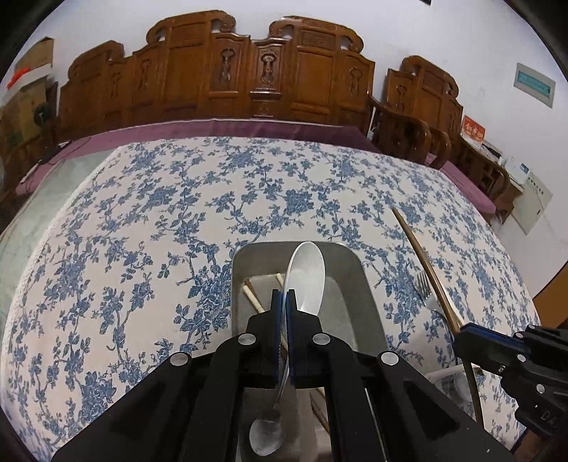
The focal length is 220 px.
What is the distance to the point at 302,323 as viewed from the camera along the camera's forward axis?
0.094m

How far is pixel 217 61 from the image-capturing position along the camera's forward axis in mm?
811

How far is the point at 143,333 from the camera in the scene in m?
0.173

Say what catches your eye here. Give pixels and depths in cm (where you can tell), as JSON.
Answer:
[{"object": "grey tray", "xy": [358, 284], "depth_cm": 20.6}, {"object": "white spoon", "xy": [305, 277]}]

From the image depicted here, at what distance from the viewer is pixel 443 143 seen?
25.00 inches

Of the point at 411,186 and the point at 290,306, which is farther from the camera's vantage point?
the point at 411,186

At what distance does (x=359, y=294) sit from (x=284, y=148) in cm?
40.6

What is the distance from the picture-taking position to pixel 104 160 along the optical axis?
0.395 m

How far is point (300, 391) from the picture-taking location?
6.31 inches

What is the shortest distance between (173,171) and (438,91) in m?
1.614

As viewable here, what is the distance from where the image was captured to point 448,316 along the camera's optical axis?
0.334 feet

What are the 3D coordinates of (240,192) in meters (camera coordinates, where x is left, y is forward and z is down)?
(0.071, 0.346, -0.081)

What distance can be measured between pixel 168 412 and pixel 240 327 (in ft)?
0.520

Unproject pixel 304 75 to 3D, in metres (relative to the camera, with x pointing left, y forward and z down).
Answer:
(-0.109, 0.909, -0.878)

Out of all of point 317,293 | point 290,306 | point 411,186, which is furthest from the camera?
point 411,186

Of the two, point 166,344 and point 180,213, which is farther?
point 180,213

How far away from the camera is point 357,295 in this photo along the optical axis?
0.674 ft

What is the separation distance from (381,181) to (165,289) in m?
0.468
